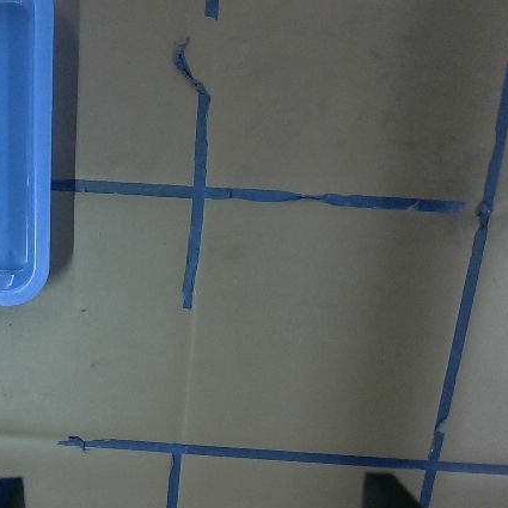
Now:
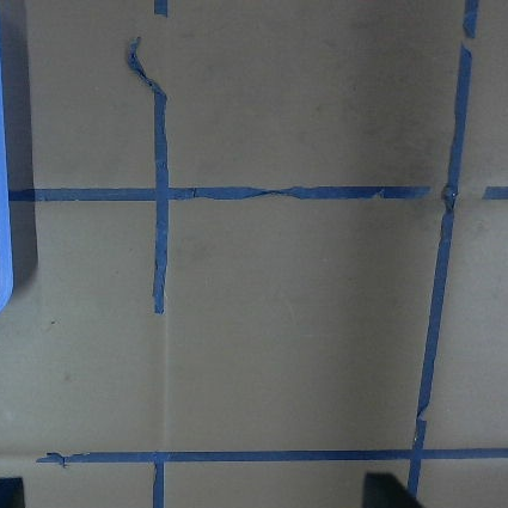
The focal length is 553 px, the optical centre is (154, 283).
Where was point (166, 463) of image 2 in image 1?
[184, 455]
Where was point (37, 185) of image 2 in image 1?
[78, 176]
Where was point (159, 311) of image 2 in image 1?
[187, 306]
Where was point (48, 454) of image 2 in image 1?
[69, 438]
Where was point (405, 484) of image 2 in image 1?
[416, 493]
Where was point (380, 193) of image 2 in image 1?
[415, 205]
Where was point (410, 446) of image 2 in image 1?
[426, 457]
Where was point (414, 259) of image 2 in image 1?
[443, 273]
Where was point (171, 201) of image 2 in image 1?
[207, 200]
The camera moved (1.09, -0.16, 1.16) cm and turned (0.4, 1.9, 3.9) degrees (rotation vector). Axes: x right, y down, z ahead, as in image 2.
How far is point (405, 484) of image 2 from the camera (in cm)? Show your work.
Same point in image 1: (416, 493)
Lens distortion: small
With the camera's turn undone = (416, 493) rotated by (-0.4, -1.9, -3.9) degrees = (408, 477)
Disparity in y = 477 - 484 = -7 px, too small to triangulate
Depth ≈ 52.3 cm
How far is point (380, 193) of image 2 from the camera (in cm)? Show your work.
Same point in image 1: (415, 205)
Lens distortion: small
With the camera's turn undone = (415, 205) rotated by (-0.4, -1.9, -3.9) degrees = (387, 193)
Disparity in x = 387 - 380 = 7 px, too small to triangulate
Depth ≈ 45.6 cm
